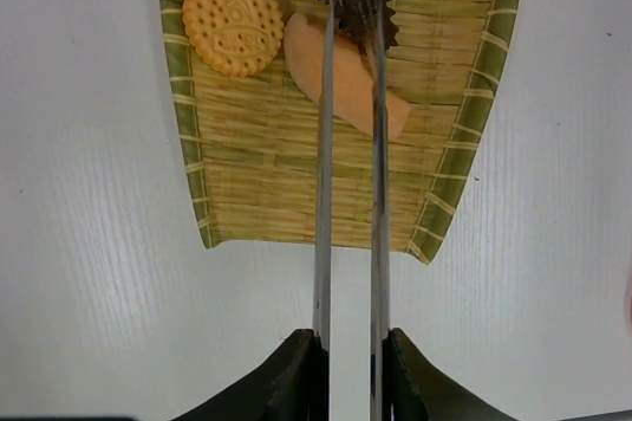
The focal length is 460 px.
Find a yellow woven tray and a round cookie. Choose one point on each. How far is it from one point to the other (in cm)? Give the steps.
Yellow woven tray: pixel (248, 131), depth ≈ 23.6 cm
Round cookie: pixel (235, 32), depth ≈ 22.1 cm
Gap in the image plane ≈ 4.3 cm
Depth gap = 23.6 - 22.1 = 1.5 cm
Straight-line distance = sqrt(gap in the image plane^2 + depth gap^2) = sqrt(4.3^2 + 1.5^2) = 4.6 cm
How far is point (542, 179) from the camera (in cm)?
28.2
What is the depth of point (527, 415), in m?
0.330
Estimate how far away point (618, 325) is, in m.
0.315
